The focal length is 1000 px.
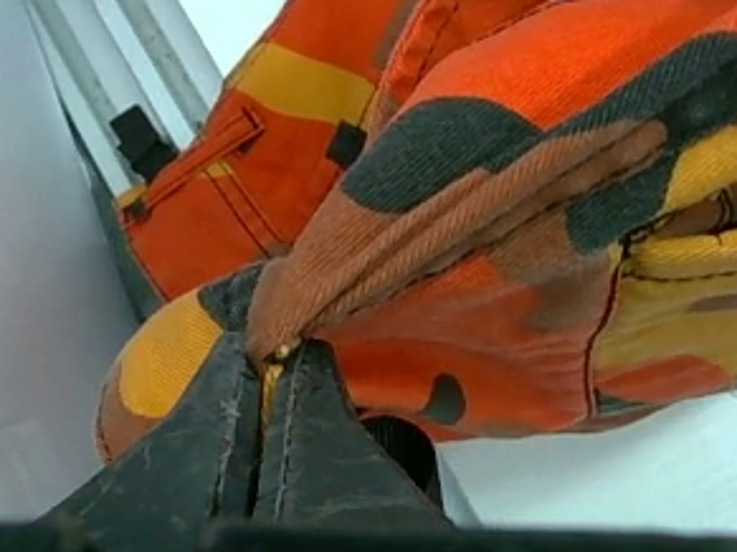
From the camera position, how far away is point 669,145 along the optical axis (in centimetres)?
12.3

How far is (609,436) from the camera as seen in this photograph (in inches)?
13.26

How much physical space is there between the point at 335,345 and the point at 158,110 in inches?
11.17

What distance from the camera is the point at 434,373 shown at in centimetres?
15.7

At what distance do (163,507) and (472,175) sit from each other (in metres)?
0.063

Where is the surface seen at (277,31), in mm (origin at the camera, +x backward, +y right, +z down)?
(-330, -31, -82)

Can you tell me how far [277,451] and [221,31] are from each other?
296 millimetres

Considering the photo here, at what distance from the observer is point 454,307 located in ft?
0.450

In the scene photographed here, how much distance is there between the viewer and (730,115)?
0.121 metres

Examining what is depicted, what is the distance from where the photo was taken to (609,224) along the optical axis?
0.129 metres

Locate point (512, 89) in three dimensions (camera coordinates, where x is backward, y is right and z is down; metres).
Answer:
(-0.136, 0.020, -0.025)

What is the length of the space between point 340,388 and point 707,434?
0.244 meters

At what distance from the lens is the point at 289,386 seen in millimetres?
120

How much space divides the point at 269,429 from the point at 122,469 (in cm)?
1.9

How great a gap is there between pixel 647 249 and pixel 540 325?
0.019 meters

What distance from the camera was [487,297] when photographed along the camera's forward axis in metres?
0.136

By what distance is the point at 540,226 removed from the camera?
129 millimetres

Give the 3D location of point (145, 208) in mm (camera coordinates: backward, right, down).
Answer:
(-313, -71, -21)
